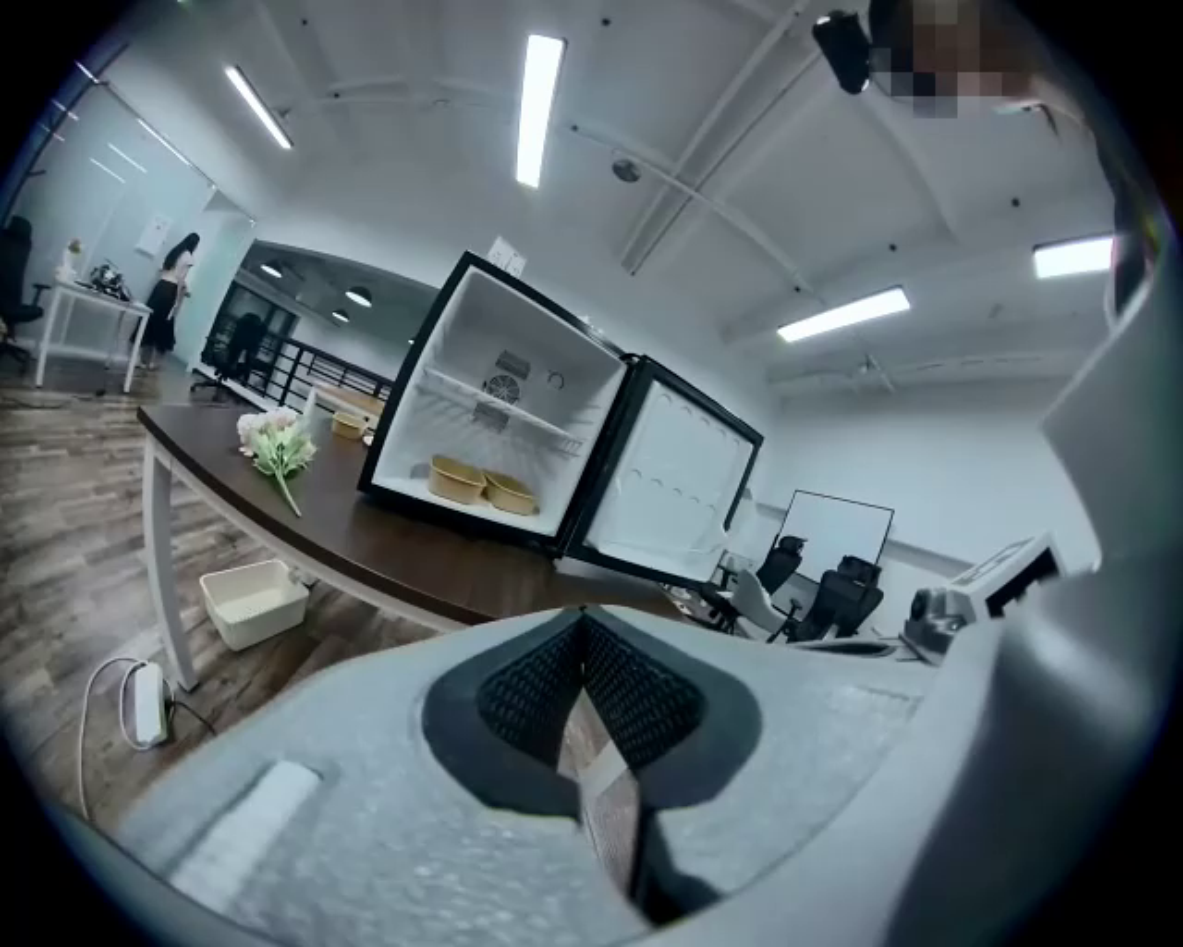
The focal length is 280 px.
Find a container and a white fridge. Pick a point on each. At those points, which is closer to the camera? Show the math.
Container: at (457, 481), depth ≈ 49.8 cm
White fridge: at (634, 465), depth ≈ 59.4 cm
Depths: 49.8 < 59.4
Answer: container
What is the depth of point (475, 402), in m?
0.667
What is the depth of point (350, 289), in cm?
293.1
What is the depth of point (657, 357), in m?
3.222
